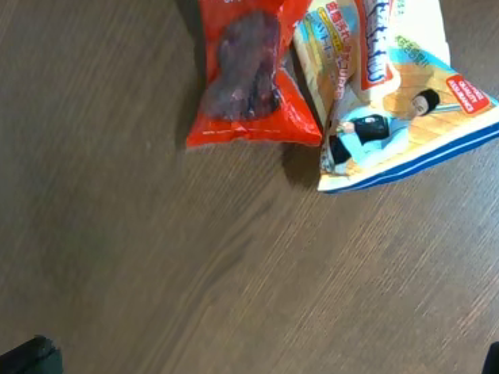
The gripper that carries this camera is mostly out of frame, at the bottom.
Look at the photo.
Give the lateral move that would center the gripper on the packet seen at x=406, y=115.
3.5 in to the right.
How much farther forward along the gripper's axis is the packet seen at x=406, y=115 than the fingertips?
Around 8.5 in.
